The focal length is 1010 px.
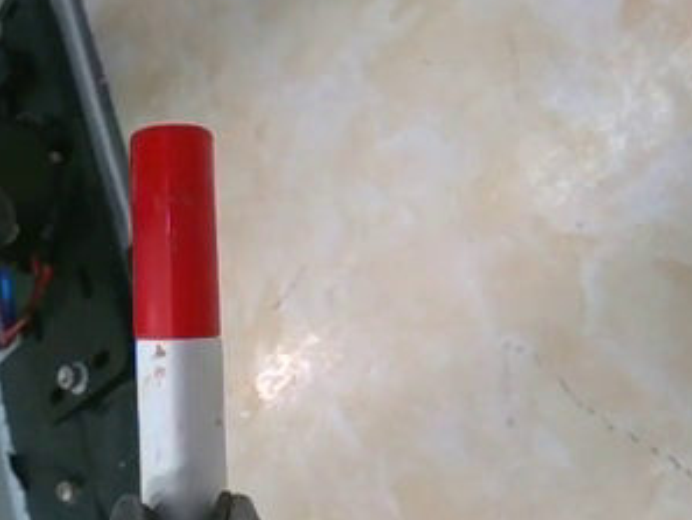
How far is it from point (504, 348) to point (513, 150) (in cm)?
5.6

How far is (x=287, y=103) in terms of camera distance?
0.357 metres

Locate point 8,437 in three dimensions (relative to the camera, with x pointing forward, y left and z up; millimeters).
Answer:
(450, 158, -82)

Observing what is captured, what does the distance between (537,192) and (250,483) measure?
14.4 cm

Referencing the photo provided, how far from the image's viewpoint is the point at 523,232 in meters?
0.290

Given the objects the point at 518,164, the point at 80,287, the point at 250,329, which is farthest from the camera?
the point at 80,287

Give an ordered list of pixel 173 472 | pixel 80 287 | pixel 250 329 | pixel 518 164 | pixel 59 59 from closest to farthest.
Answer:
pixel 173 472
pixel 518 164
pixel 250 329
pixel 80 287
pixel 59 59

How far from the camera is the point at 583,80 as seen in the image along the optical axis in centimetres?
28.4

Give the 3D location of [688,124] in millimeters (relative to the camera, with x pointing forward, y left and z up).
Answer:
(263, -83, 32)

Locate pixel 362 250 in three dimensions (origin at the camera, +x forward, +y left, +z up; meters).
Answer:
(0.328, -0.004, 0.002)

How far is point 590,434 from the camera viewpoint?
0.886ft

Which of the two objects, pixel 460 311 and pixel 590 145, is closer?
pixel 590 145

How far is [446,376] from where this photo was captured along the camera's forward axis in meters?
0.302

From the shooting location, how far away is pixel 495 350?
11.50 inches

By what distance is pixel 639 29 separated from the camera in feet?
0.902

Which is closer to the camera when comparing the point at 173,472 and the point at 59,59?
the point at 173,472

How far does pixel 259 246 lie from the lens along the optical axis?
360 mm

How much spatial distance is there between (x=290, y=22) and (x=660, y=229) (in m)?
0.156

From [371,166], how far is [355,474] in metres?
0.098

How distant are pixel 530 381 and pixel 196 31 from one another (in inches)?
7.74

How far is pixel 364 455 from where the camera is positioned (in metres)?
0.319

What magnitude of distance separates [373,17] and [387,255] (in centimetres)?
7.7

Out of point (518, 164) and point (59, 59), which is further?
point (59, 59)
